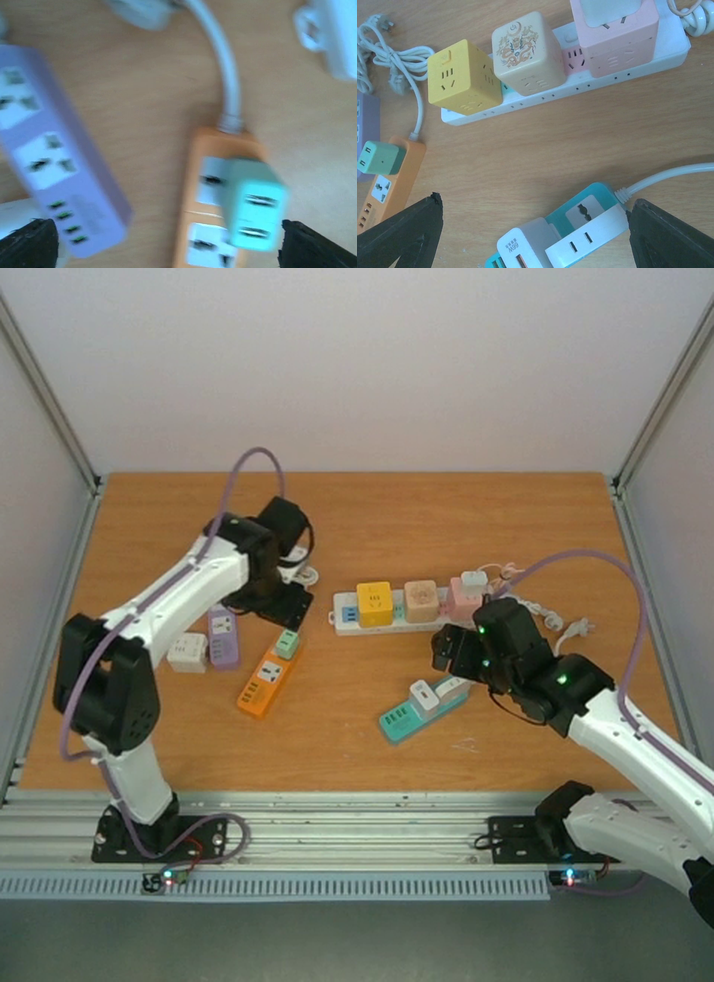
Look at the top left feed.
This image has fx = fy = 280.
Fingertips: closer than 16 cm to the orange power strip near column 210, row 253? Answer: Yes.
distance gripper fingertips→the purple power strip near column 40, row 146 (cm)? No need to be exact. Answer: ~13 cm.
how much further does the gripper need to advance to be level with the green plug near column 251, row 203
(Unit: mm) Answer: ~42 mm.
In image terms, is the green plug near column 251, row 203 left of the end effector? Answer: No.
